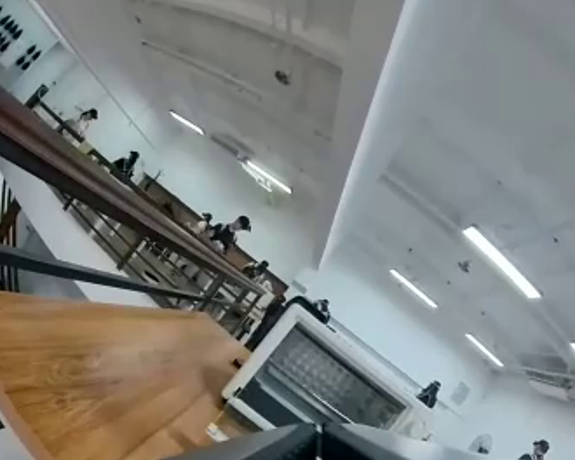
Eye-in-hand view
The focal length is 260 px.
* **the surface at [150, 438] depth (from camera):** 0.25 metres
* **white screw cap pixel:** Not found
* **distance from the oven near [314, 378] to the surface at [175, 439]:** 0.30 metres
